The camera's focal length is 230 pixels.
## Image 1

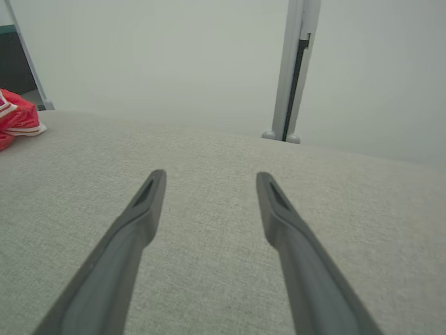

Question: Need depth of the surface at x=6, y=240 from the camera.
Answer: Somewhere near 0.205 meters.

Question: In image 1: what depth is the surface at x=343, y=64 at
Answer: About 0.532 meters from the camera.

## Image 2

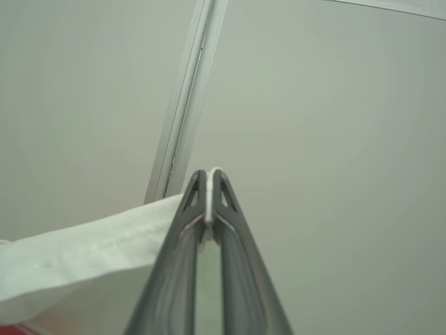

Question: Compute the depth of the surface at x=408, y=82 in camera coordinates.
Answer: I'd say 0.484 meters.

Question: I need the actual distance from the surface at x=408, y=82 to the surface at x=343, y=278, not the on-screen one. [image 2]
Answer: Around 0.435 meters, point to point.

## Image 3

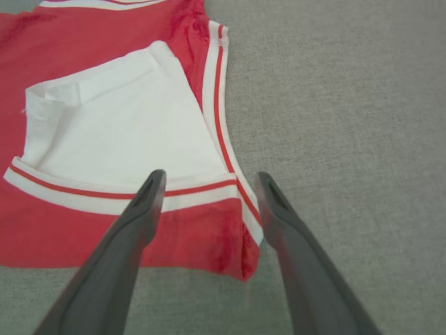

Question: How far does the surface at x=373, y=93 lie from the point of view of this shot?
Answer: About 0.163 meters.

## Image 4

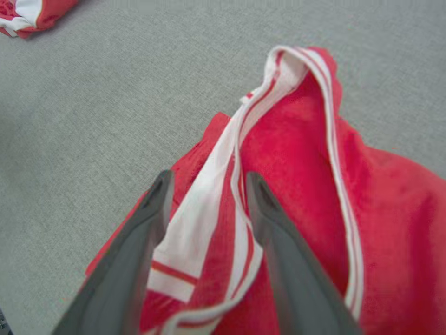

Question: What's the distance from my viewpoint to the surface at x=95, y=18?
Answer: I'd estimate 0.240 meters.

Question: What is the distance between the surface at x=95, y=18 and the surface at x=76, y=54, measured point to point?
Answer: Just about 0.054 meters.

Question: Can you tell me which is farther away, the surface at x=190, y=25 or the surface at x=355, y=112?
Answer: Looks like the surface at x=190, y=25.

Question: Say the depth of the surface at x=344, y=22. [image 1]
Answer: Estimated at 0.490 meters.

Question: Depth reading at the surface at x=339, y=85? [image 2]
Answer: Close to 0.494 meters.

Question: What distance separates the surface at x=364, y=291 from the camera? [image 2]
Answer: 0.460 meters, roughly.

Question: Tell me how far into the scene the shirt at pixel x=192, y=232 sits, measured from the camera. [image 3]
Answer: The depth is 0.138 meters.

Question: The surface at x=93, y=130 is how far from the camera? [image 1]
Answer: Maybe 0.414 meters.

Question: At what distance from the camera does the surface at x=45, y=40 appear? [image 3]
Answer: It's 0.188 meters away.

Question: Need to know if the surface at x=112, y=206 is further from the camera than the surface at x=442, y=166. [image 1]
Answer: No

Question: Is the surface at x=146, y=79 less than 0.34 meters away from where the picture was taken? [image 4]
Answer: Yes

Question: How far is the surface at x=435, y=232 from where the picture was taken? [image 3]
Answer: 0.136 meters, roughly.

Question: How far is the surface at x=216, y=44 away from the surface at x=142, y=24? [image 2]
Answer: Around 0.183 meters, point to point.

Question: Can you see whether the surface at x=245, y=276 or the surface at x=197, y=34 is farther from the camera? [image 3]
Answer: My answer is the surface at x=197, y=34.

